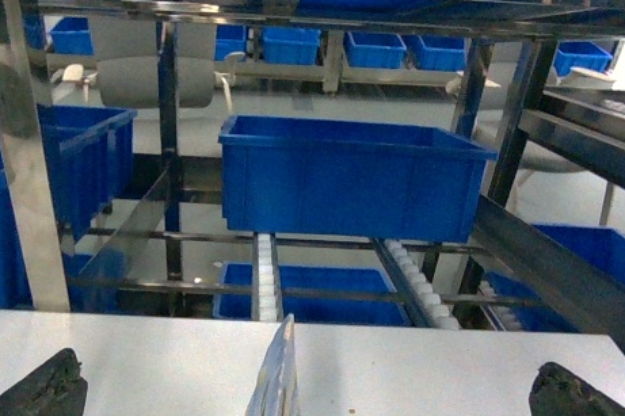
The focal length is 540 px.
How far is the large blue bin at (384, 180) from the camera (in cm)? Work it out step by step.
Physical size ≈ 44.7 cm
Edges: (223, 172), (479, 185)
Size in pixels = √((479 - 223)² + (185 - 172)²) = 256 px
Distance = focal length · physical size / size in pixels = 540 · 44.7 / 256 = 94.3 cm
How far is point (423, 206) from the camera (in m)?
0.959
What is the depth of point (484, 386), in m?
0.485
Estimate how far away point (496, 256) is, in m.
0.960
